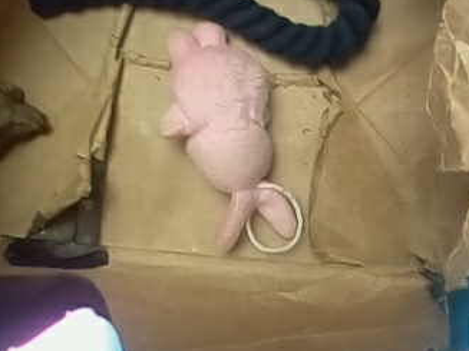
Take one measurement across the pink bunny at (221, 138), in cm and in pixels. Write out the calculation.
Real size ≈ 10.0 cm
Edges: (200, 23), (240, 235)
Apparent size = √((240 - 200)² + (235 - 23)²) = 216 px
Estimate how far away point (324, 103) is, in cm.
23.0
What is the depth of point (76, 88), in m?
0.233
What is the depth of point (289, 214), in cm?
22.1
